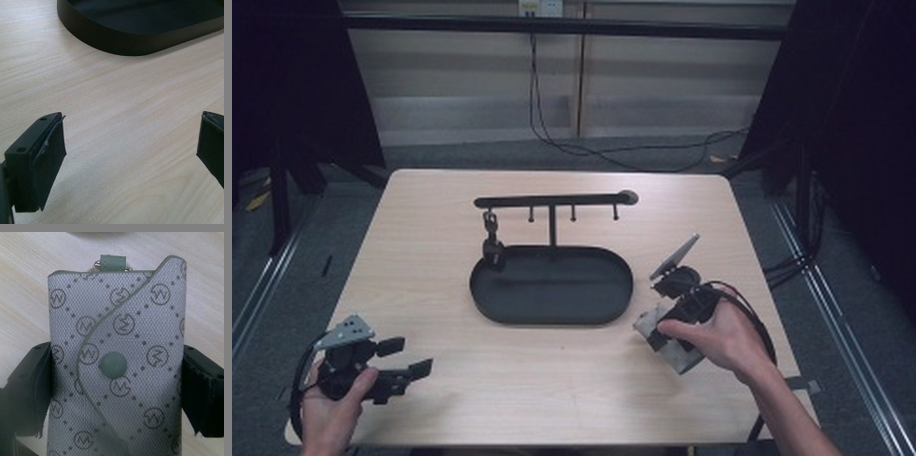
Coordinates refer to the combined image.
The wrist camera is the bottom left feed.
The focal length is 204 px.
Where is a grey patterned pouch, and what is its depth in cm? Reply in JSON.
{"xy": [115, 372], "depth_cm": 7.9}
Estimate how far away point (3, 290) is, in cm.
17.9
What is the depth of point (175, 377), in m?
0.081
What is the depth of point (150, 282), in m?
0.077
